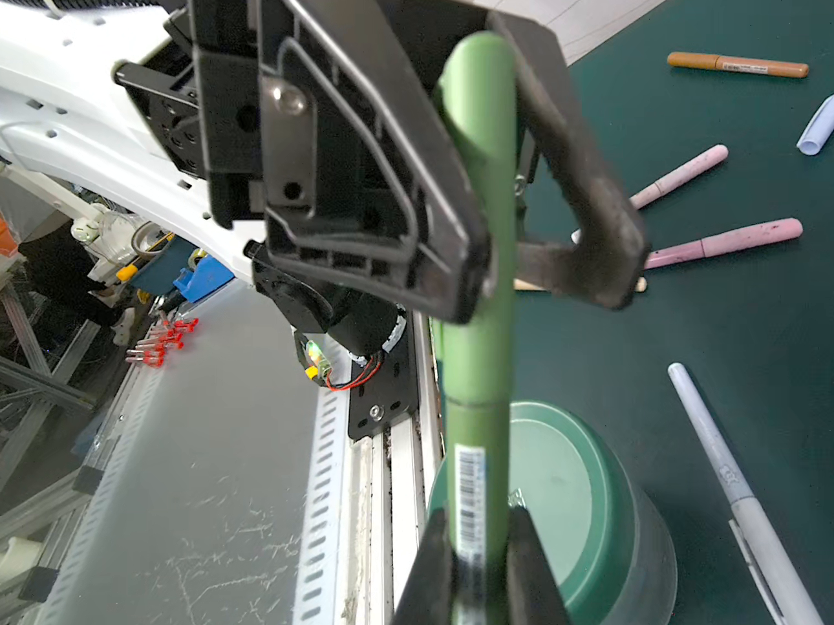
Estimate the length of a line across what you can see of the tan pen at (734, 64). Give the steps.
True span ≈ 13.2 cm
Edge pixels: (667, 57), (808, 72)
Span in the image = √((808 - 667)² + (72 - 57)²) = 142 px
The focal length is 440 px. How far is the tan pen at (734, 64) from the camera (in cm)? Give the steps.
Depth = focal length × true span / span in the image = 440 × 13.2 / 142 = 40.9 cm
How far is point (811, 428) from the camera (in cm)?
22.9
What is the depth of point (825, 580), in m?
0.19
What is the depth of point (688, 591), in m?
0.21
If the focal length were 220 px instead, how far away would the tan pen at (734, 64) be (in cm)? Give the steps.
Depth = focal length × true span / span in the image = 220 × 13.2 / 142 = 20.5 cm
